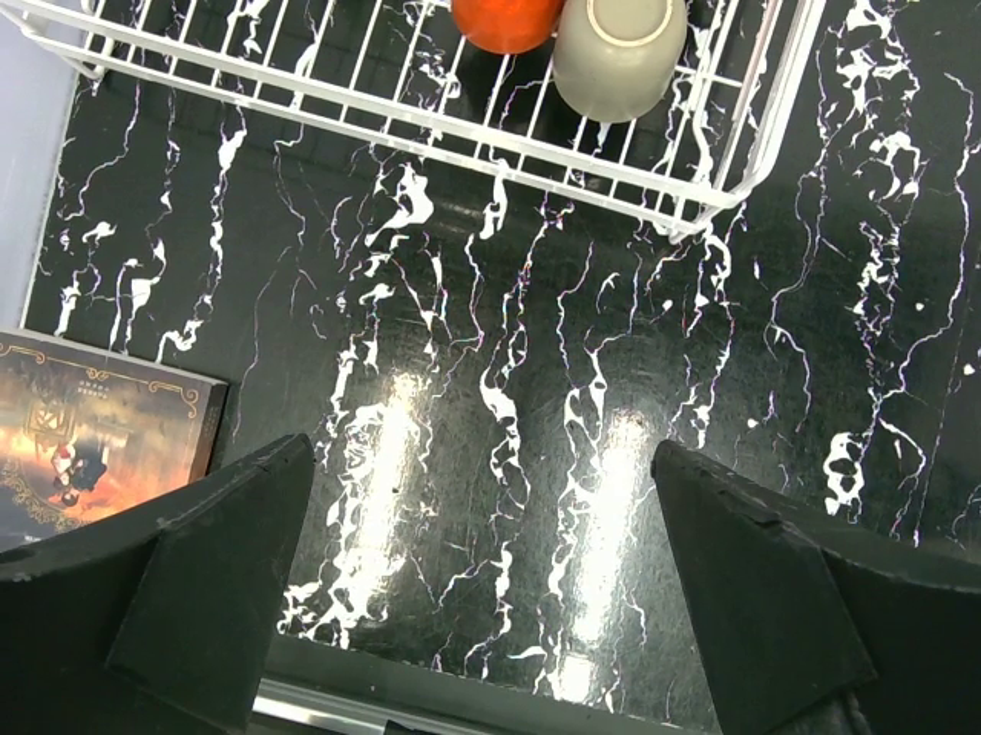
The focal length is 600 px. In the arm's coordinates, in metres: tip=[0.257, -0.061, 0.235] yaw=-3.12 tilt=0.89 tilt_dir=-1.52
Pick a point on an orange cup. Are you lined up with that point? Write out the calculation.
Orange cup: at (498, 26)
Going straight down, the gripper lands at: (501, 412)
Offset right in the image ≈ -0.003 m
Offset up in the image ≈ 0.205 m
Image right, in the arm's axes = (cos(yaw), sin(yaw)) = (cos(-3.12), sin(-3.12)) = (-1.000, -0.022)
Image up, in the arm's axes = (-sin(yaw), cos(yaw)) = (0.022, -1.000)
Move = offset right × image right + offset up × image up = -0.003 × (-1.000, -0.022) + 0.205 × (0.022, -1.000) = (0.008, -0.205) m
Target = tip + move = (0.257, -0.061) + (0.008, -0.205) = (0.265, -0.266) m
Distance to move = √(0.008² + (-0.205)²) = 0.205 m
Lined up (within 0.02 m)? 0.205 ≥ 0.02, so no
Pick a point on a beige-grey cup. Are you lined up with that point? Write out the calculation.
Beige-grey cup: at (618, 46)
Going straight down, the gripper lands at: (501, 412)
Offset right in the image ≈ 0.055 m
Offset up in the image ≈ 0.176 m
Image right, in the arm's axes = (cos(yaw), sin(yaw)) = (cos(-3.12), sin(-3.12)) = (-1.000, -0.022)
Image up, in the arm's axes = (-sin(yaw), cos(yaw)) = (0.022, -1.000)
Move = offset right × image right + offset up × image up = 0.055 × (-1.000, -0.022) + 0.176 × (0.022, -1.000) = (-0.051, -0.177) m
Target = tip + move = (0.257, -0.061) + (-0.051, -0.177) = (0.206, -0.238) m
Distance to move = √((-0.051)² + (-0.177)²) = 0.184 m
Lined up (within 0.02 m)? 0.184 ≥ 0.02, so no
